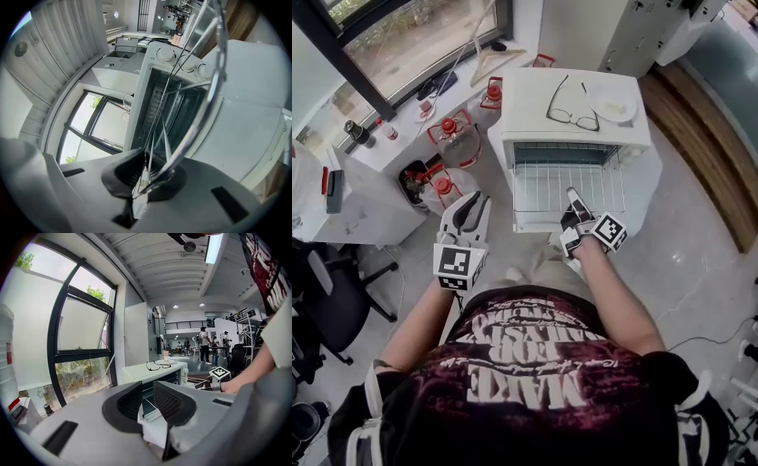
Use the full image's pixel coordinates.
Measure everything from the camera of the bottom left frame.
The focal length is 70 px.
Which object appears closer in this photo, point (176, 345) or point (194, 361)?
point (194, 361)

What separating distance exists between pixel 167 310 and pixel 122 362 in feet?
21.610

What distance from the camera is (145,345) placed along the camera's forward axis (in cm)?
98.5

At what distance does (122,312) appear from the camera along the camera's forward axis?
1.118 meters

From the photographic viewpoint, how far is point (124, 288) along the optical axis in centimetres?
111.7

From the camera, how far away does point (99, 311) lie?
39.18 inches

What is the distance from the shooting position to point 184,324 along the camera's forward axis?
559.9 centimetres

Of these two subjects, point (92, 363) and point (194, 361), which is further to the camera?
point (194, 361)

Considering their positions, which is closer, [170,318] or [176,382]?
[176,382]

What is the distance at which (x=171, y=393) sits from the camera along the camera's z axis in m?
0.062

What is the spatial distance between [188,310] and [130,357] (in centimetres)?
677.8

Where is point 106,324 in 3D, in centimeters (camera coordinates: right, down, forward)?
(-79.0, -44.4, 117.4)

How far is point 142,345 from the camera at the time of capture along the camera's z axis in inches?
39.26

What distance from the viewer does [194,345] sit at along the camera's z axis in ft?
16.312

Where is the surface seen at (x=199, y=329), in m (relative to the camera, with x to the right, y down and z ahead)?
(4.664, -1.646, 5.149)

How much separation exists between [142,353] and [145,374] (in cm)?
68.3

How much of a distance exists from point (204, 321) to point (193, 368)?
529.0cm
